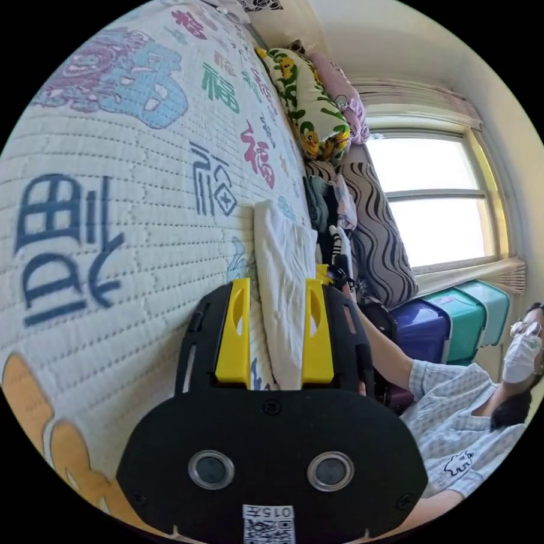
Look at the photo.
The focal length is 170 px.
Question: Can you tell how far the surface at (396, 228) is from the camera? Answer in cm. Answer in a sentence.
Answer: Relative to the camera, the surface at (396, 228) sits at a depth of 113.9 cm.

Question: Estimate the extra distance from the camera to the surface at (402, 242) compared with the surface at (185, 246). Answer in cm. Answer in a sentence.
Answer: Along the depth axis, the surface at (402, 242) lies beyond the surface at (185, 246) by 99.2 cm.

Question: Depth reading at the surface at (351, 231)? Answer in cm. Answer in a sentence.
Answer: Measured from the camera, the surface at (351, 231) is 122.0 cm away.

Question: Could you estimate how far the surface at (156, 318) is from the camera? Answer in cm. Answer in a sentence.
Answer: In camera coordinates, the surface at (156, 318) has a depth of 10.3 cm.

